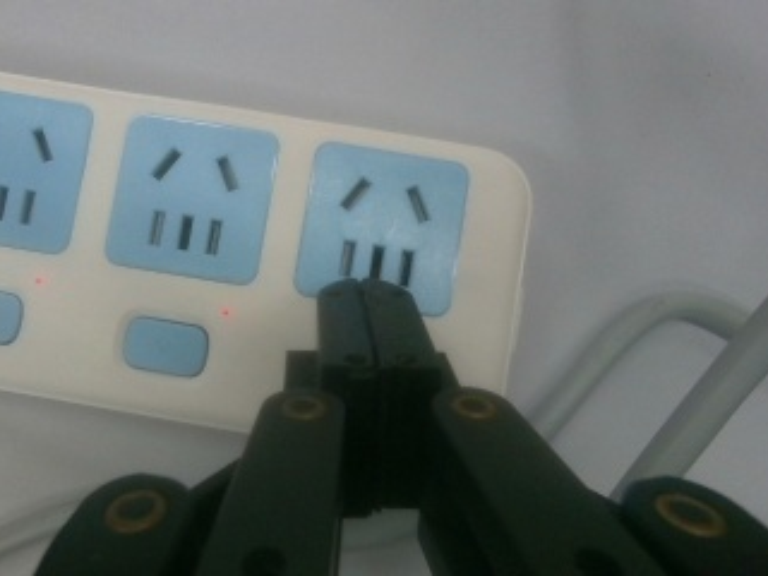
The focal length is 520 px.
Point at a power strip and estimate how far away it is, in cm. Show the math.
Position in the image: (80, 241)
Edge pixels: (130, 411), (178, 102)
Span in the image = sqrt((178 - 130)^2 + (411 - 102)^2) = 313 px
Physical span: about 6.8 cm
Distance = focal length * physical span / span in the image = 520 * 6.8 / 313 = 11.3 cm
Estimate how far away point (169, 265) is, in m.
0.113
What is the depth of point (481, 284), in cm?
11.2
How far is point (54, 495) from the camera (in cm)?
14.0
